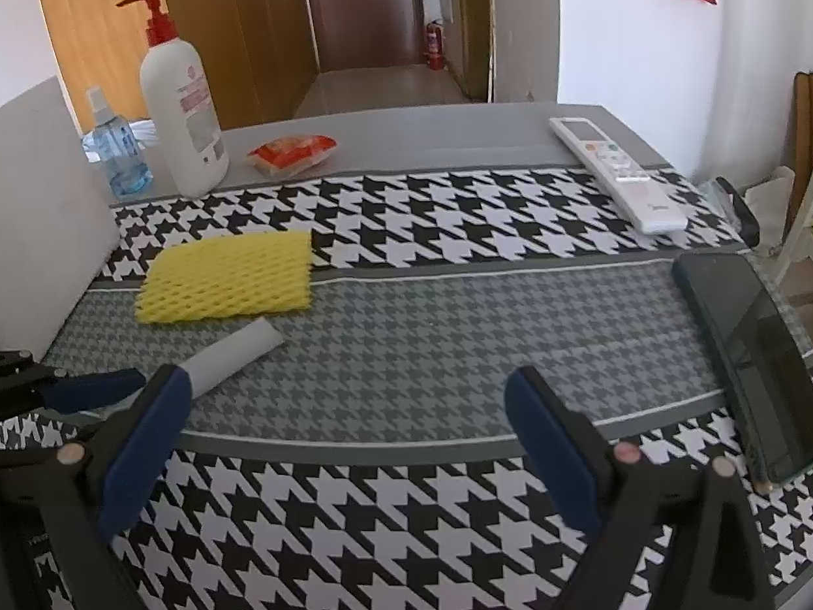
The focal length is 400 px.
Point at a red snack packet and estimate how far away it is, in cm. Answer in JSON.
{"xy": [291, 151], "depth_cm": 33.9}
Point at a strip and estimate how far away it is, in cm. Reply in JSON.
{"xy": [236, 351], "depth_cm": 19.8}
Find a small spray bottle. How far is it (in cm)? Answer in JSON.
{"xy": [119, 151], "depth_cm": 36.2}
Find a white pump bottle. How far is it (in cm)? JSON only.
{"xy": [184, 119], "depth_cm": 31.0}
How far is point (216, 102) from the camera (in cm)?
150.7
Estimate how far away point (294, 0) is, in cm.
271.6
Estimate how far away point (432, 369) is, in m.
0.184
